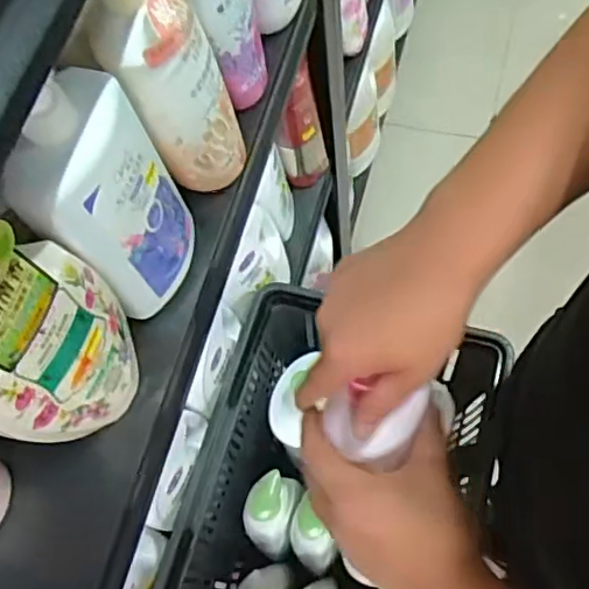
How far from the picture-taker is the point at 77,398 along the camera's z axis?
1.555 feet

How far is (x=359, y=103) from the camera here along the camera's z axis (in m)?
1.38

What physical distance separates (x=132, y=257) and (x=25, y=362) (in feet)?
0.40

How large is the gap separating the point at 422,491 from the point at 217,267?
303mm

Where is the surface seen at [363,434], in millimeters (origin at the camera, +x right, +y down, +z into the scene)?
(46, 94, 438)

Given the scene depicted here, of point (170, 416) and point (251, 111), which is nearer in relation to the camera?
point (170, 416)

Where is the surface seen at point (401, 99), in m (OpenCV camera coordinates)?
(0.298, -0.538, 1.843)

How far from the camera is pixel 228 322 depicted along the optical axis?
841 mm

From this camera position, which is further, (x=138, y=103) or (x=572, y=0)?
(x=572, y=0)

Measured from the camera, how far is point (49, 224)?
0.44 meters

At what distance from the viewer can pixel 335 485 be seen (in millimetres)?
429

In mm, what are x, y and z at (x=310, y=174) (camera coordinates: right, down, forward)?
(26, -184, 1025)

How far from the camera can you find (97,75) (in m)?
0.45

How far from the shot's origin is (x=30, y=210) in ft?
1.42

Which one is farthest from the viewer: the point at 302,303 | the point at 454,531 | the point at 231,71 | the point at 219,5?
the point at 302,303

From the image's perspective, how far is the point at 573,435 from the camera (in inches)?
15.78

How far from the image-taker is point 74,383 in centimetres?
46.2

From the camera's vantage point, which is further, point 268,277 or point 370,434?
point 268,277

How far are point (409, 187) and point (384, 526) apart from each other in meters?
1.37

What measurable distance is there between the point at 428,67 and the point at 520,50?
0.26 metres

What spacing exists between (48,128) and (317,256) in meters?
0.85

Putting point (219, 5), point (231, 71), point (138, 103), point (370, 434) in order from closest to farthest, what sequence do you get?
point (370, 434) → point (138, 103) → point (219, 5) → point (231, 71)

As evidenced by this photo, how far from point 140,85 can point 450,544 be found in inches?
14.80
